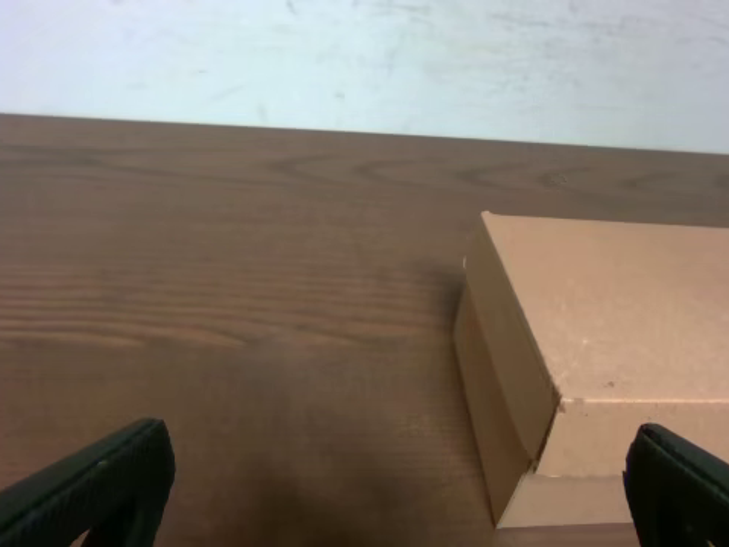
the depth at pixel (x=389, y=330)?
13.6 inches

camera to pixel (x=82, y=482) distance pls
3.0 inches

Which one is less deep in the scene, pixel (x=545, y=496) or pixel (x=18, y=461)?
Pixel (x=545, y=496)

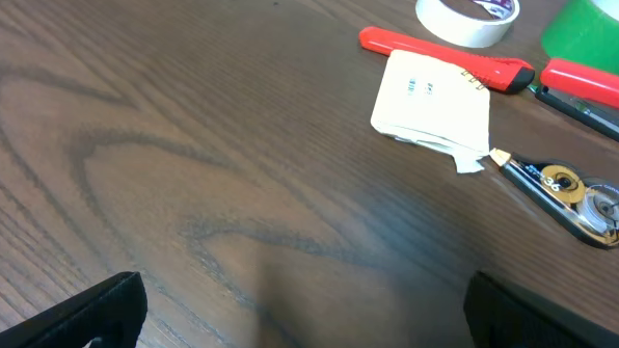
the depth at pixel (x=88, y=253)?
7.1 inches

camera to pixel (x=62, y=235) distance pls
7.2 inches

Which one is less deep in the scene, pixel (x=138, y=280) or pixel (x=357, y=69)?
Pixel (x=138, y=280)

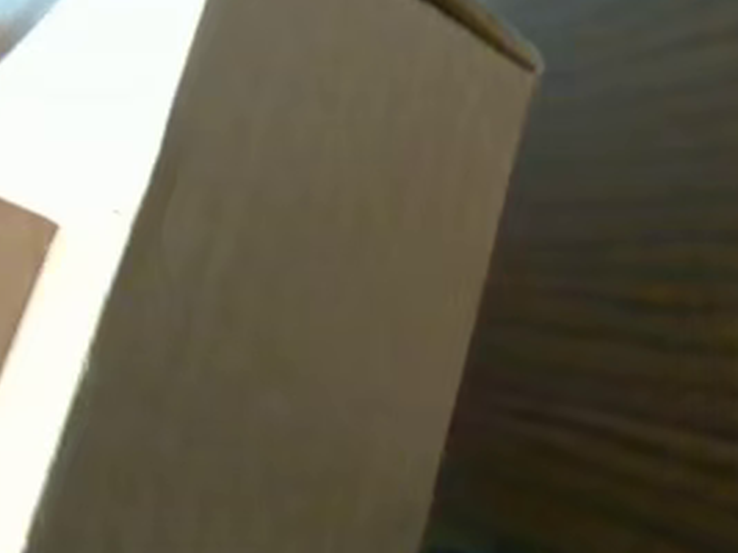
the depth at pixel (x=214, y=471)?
3.6 inches

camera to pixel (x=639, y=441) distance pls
6.2 inches

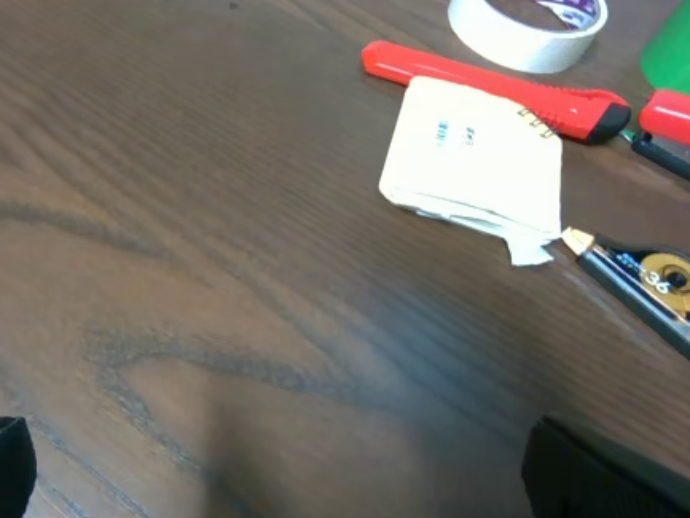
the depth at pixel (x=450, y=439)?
7.8 inches

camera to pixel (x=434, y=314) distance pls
8.8 inches

